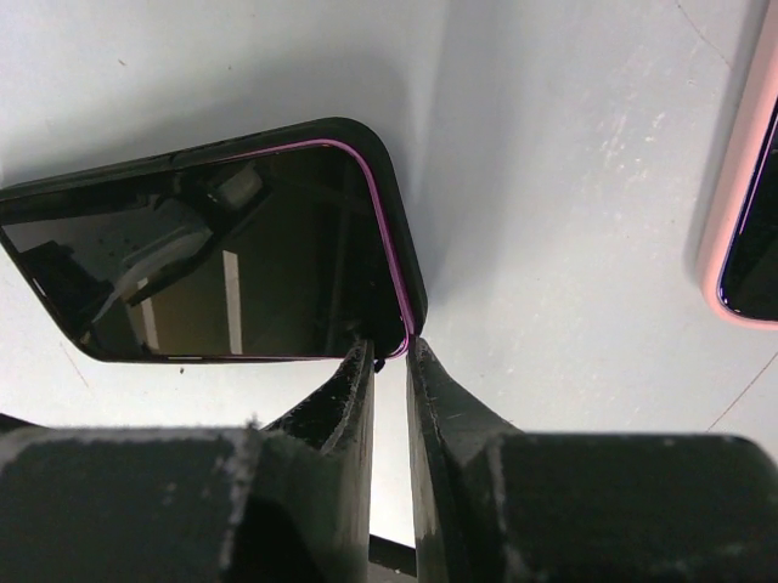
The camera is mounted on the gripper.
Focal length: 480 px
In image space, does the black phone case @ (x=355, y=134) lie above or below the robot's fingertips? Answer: above
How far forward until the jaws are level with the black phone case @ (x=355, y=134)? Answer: 0.029 metres
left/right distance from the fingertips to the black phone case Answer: 0.007 metres to the left
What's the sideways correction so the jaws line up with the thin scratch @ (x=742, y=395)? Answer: 0.112 metres to the right
